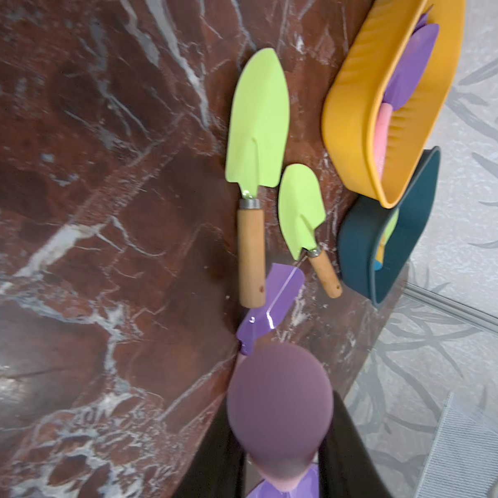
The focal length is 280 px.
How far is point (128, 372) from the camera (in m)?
0.206
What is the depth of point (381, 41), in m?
0.259
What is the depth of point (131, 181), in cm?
16.9
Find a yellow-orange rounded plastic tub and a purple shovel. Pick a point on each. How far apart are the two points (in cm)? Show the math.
Yellow-orange rounded plastic tub: at (354, 97), depth ≈ 25.5 cm
Purple shovel: at (285, 279), depth ≈ 29.6 cm
Gap in the image plane ≈ 17.2 cm
Depth gap = 29.6 - 25.5 = 4.1 cm
Total distance = √(gap in the image plane² + depth gap²) = √(17.2² + 4.1²) = 17.7 cm
